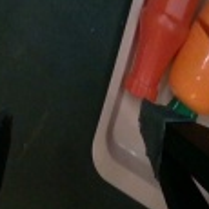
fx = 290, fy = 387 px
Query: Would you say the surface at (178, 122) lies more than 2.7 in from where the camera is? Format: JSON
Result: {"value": true}
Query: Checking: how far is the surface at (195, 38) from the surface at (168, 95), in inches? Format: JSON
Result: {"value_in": 1.4}
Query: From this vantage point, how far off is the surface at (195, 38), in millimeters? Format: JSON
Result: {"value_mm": 180}
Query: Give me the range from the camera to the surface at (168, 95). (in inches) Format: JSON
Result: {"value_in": 8.1}
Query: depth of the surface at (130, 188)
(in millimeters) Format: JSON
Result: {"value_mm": 210}
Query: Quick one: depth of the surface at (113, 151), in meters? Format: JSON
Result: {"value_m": 0.207}
